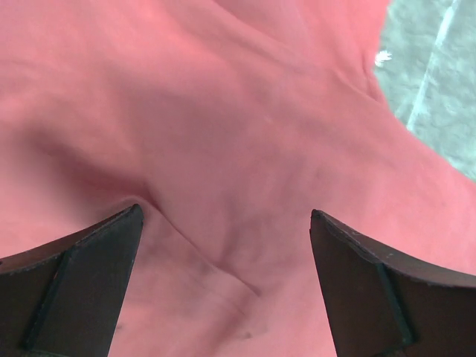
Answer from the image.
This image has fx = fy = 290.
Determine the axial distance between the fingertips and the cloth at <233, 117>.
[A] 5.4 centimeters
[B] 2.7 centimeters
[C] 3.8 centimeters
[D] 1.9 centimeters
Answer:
A
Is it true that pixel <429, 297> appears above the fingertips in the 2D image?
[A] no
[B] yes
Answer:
A
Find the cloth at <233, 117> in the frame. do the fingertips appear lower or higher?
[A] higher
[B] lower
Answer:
B
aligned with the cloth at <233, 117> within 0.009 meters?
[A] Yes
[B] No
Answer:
B
